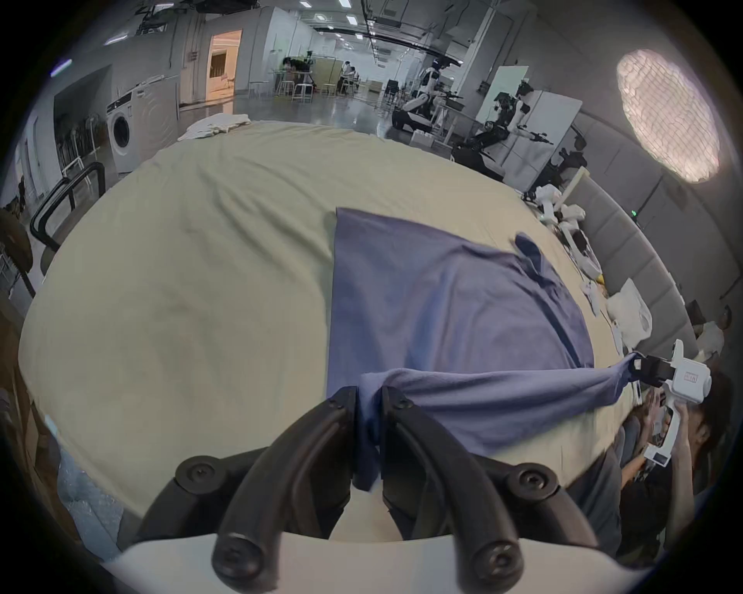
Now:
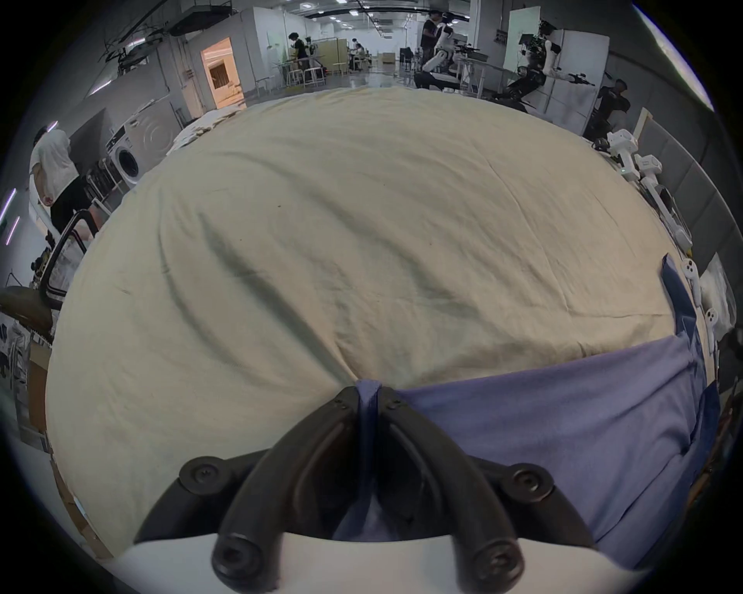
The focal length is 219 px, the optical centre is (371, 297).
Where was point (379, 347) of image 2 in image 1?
[350, 266]
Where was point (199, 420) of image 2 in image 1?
[269, 287]
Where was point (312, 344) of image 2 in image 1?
[326, 262]
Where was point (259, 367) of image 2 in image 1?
[304, 267]
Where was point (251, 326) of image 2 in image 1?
[300, 254]
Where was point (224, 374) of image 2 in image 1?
[286, 269]
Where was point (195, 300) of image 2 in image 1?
[265, 242]
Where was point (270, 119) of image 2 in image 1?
[282, 145]
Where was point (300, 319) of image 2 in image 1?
[321, 254]
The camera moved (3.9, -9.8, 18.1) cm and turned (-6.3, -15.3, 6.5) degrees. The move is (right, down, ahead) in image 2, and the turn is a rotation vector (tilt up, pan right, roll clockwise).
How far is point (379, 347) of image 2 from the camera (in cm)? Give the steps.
In image 1: (350, 266)
Lens distortion: small
With the camera's turn undone = (350, 266) rotated by (6.3, 15.3, -6.5) degrees = (404, 240)
Parallax in y = 240 - 347 = -107 px
Pixels from centre = 240 - 297 = -57 px
Depth = (focal length * move down - pixels from centre * move ahead) / parallax = (219 * (-9.8) - (-57) * 18.1) / (-107) = (-2146.2 - (-1031.7)) / (-107) = -1114.5 / (-107) = 10.4 cm
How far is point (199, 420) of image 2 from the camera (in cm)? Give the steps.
In image 1: (269, 287)
Lens distortion: too large to triangulate
Depth: about 8.3 cm
